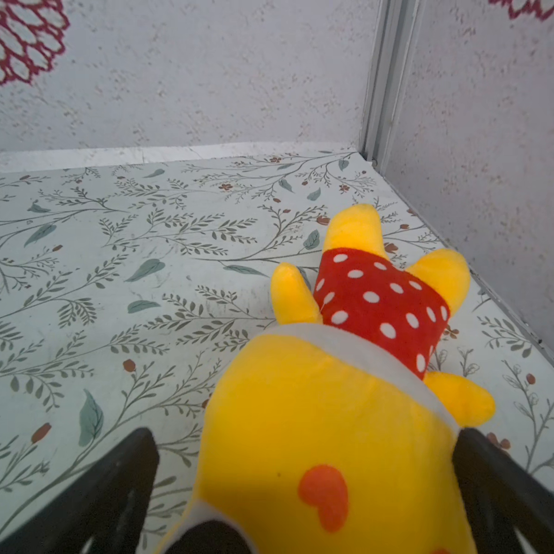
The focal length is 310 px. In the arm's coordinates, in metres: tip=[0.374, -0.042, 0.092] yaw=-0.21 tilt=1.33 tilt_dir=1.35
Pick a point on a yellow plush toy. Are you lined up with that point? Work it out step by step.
Yellow plush toy: at (323, 432)
Going straight down, the gripper lands at: (308, 449)
Error right in the image ≈ 0.004 m
Error up in the image ≈ 0.005 m
Image right, in the arm's axes = (cos(yaw), sin(yaw)) = (cos(-0.21), sin(-0.21)) = (0.978, -0.208)
Image up, in the arm's axes = (-sin(yaw), cos(yaw)) = (0.208, 0.978)
Move = error right × image right + error up × image up = 0.004 × (0.978, -0.208) + 0.005 × (0.208, 0.978) = (0.005, 0.004) m
New position = tip + move = (0.374, -0.042) + (0.005, 0.004) = (0.379, -0.038) m
Distance to move = √(0.005² + 0.004²) = 0.006 m
Lined up (within 0.02 m)? 0.006 < 0.02, so yes
